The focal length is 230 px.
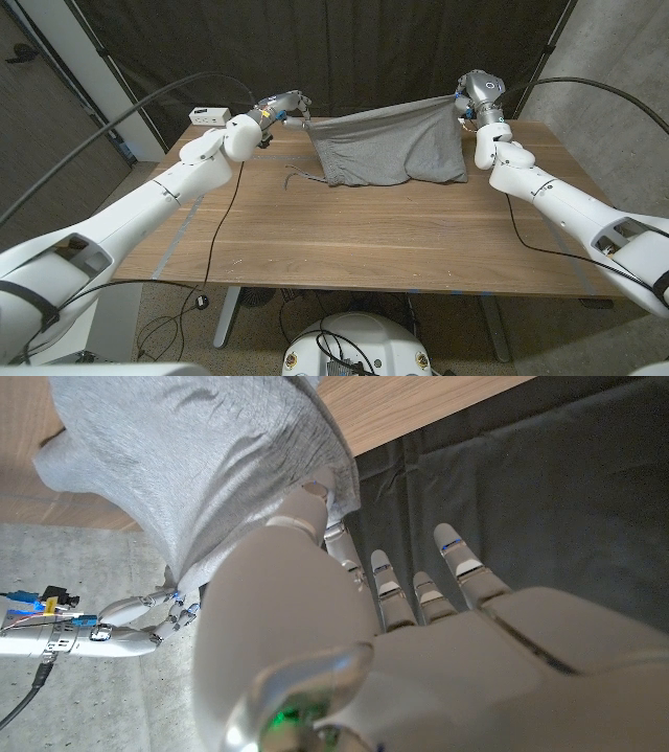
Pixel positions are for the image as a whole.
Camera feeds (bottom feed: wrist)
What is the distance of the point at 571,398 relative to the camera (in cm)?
30.5

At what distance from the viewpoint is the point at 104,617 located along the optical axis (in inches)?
14.63

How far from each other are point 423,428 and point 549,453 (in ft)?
0.606

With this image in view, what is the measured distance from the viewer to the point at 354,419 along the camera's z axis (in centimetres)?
36.3

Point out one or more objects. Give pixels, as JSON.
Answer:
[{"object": "cloth", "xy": [199, 470]}]

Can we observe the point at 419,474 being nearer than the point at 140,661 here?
Yes

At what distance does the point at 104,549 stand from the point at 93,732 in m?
0.499

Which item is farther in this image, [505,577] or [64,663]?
[64,663]

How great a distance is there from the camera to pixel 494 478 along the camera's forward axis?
1.155 ft

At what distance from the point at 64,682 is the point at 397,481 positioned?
38.44 inches

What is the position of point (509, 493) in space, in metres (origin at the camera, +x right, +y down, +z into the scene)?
(0.258, -0.110, 0.342)

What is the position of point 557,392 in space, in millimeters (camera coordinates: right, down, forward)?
(299, -227, 312)

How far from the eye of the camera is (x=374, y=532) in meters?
0.460

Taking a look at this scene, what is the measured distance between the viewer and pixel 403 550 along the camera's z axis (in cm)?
43.0

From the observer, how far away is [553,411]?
0.314 meters

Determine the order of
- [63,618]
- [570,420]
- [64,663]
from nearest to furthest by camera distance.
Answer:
[570,420] → [63,618] → [64,663]

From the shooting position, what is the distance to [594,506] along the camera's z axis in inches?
11.59

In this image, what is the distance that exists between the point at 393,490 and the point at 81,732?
1021 millimetres
